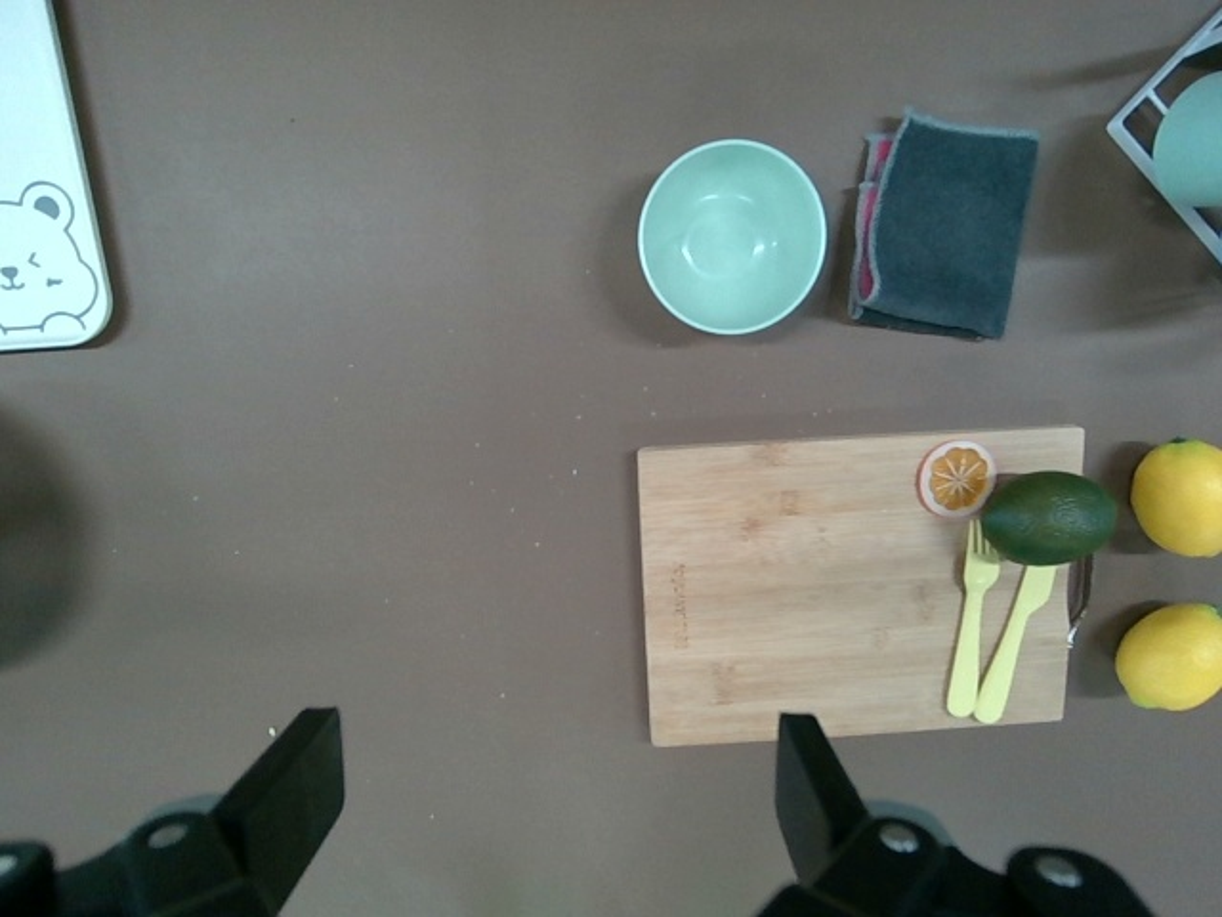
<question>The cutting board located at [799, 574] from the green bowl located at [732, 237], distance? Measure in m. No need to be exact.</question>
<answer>Somewhere around 0.25 metres.</answer>
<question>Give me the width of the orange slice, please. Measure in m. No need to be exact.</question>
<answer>My estimate is 0.06 metres.</answer>
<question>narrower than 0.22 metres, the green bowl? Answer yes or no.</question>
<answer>yes</answer>
